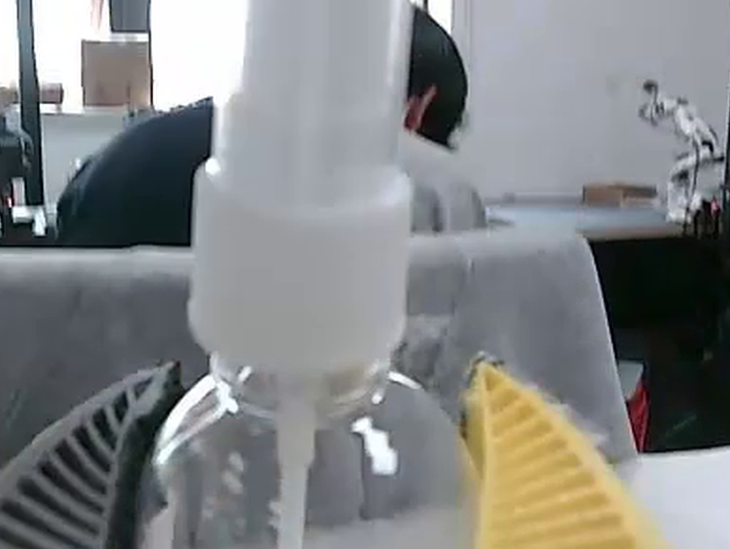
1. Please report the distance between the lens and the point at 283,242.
9 centimeters
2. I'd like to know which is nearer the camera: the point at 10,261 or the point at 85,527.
the point at 85,527
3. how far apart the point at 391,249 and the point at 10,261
33 centimeters
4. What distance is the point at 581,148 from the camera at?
273 centimeters
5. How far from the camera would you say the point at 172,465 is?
10 centimeters
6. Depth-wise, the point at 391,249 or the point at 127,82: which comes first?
the point at 391,249
